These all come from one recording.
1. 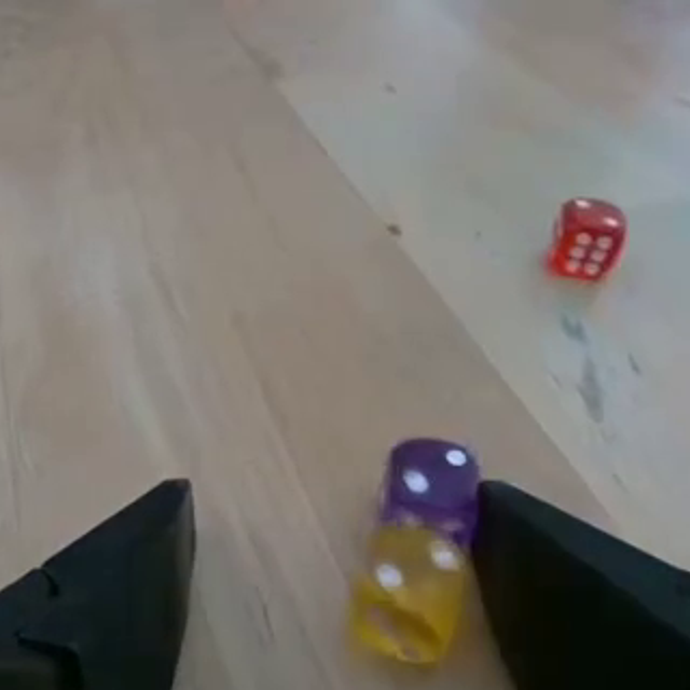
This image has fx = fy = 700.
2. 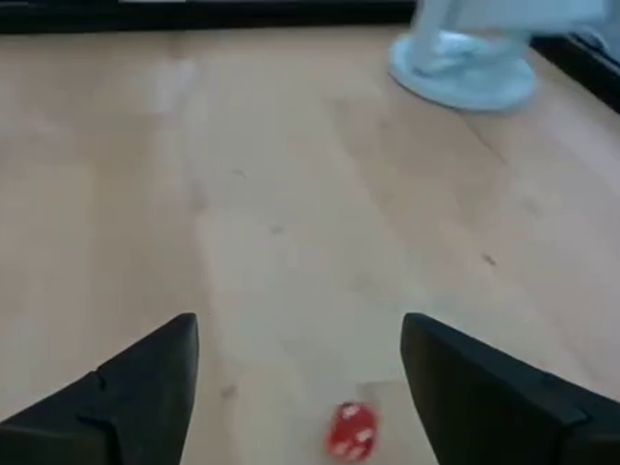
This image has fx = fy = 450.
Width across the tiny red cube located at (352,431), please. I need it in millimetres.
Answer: 16mm
